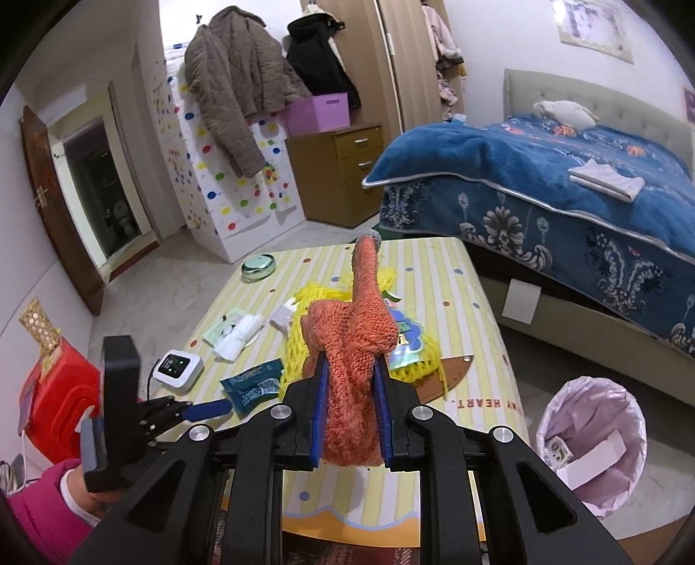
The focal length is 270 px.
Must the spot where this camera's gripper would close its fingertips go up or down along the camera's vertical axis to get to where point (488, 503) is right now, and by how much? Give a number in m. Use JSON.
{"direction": "down", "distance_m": 0.023}

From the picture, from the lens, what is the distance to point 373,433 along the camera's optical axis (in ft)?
0.347

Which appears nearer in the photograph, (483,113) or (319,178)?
(319,178)

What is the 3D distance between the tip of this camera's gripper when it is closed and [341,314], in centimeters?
2.8

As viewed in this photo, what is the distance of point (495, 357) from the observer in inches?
10.98

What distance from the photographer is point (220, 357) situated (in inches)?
13.32

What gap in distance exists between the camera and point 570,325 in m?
0.489

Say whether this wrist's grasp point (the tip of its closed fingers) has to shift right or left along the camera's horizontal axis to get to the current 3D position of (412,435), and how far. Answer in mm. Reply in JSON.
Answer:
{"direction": "right", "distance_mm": 17}

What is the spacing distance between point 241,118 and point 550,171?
1.351 meters

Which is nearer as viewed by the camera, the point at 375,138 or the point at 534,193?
the point at 534,193

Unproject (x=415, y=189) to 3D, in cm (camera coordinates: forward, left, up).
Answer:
(58.6, -15.2, 25.0)

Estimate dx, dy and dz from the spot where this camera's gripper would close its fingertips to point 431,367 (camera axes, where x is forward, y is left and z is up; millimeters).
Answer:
(117, -77, -33)

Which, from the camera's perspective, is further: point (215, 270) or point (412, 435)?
point (215, 270)

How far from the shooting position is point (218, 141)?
1.141 meters

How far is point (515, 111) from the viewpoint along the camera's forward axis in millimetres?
1516

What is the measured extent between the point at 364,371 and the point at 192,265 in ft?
6.398

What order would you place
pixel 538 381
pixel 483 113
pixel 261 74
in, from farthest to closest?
pixel 483 113, pixel 261 74, pixel 538 381

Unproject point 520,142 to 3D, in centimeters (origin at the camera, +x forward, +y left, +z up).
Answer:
(52.9, -45.7, 41.5)

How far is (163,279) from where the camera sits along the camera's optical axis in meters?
1.627

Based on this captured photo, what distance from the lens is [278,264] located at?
0.514 m

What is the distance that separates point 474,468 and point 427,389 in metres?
0.196

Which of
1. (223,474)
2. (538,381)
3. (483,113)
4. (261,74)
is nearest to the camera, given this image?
(223,474)

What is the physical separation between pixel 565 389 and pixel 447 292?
0.967 ft

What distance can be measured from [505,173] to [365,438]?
50.8 centimetres

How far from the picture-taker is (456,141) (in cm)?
45.2

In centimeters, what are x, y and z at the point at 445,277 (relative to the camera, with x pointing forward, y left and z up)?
(39.6, -14.6, 2.8)

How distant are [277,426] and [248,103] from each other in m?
1.555
